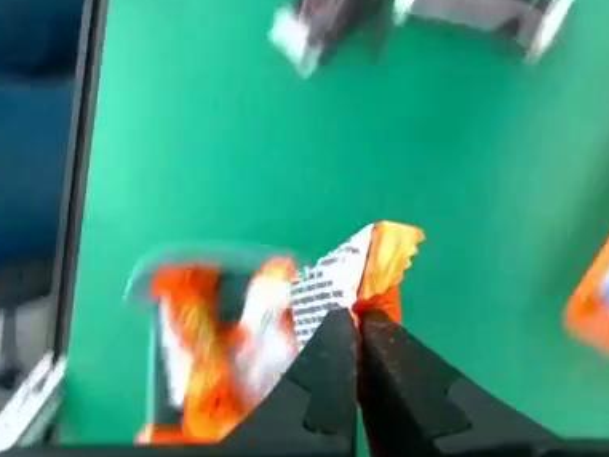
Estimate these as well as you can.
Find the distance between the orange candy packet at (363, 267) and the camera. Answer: 11.4 cm.
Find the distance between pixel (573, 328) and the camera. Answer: 23.9 cm.
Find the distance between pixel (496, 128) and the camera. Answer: 25.4 cm.
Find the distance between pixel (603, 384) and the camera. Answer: 23.3 cm.
